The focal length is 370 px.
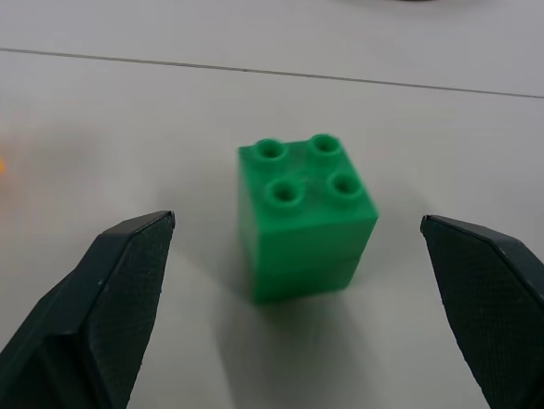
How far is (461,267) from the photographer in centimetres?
8.2

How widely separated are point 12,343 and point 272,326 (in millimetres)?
71

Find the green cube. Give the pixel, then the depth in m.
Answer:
[305,216], 0.095 m

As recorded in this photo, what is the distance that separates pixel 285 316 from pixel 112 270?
0.06m

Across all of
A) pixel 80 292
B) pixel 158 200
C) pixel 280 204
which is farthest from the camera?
pixel 158 200

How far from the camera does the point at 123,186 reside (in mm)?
145

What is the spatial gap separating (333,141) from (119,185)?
0.09 metres

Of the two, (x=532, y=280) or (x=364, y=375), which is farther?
(x=364, y=375)

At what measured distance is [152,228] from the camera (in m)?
0.08

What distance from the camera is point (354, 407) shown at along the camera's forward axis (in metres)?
0.10

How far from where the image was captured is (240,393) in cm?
9.8

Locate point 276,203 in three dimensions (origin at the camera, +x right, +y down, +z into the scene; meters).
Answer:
(0.001, 0.000, 0.093)

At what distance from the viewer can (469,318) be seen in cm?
7.7

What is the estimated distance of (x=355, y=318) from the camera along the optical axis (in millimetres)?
113

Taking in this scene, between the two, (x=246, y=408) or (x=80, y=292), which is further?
(x=246, y=408)

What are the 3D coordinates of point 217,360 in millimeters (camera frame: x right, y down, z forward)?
(-15, 44, 103)

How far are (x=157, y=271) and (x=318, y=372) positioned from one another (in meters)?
0.05

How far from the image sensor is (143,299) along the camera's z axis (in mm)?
75
